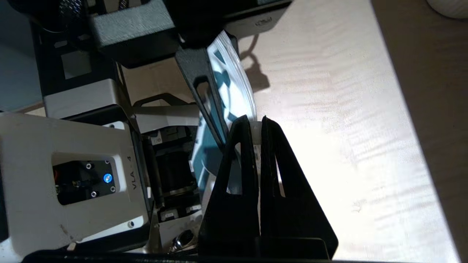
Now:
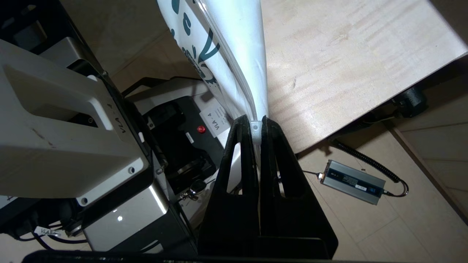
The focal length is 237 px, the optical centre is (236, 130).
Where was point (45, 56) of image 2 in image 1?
[84, 90]
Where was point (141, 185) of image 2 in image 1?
[135, 241]
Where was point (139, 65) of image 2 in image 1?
[165, 70]
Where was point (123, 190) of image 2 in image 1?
[117, 240]
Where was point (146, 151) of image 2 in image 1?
[149, 206]
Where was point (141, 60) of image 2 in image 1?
[168, 66]
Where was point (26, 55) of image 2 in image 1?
[71, 129]
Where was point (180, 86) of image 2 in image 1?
[198, 114]
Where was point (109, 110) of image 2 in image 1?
[127, 165]
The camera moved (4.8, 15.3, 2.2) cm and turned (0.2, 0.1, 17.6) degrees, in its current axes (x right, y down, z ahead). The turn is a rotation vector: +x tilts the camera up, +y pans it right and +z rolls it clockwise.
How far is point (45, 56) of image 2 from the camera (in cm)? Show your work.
Same point in image 1: (84, 90)
Lens distortion: small
With the camera's turn undone = (84, 90) rotated by (-0.2, -0.1, -17.6) degrees = (79, 139)
Shift in y = 139 - 56 = 83 px
Pixels from centre = 139 - 130 = 9 px
Depth = (focal length · move down - pixels from centre · move ahead) / shift = (237 · 15.3 - 9 · 2.2) / 83 = (3626.1 - 19.8) / 83 = 3606.3 / 83 = 43.4 cm
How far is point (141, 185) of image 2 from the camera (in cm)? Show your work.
Same point in image 1: (135, 241)
Lens distortion: small
With the camera's turn undone = (135, 241) rotated by (-0.2, -0.1, -17.6) degrees = (173, 268)
Shift in y = 268 - 185 = 83 px
Pixels from centre = 268 - 130 = 138 px
Depth = (focal length · move down - pixels from centre · move ahead) / shift = (237 · 15.3 - 138 · 2.2) / 83 = (3626.1 - 303.6) / 83 = 3322.5 / 83 = 40.0 cm
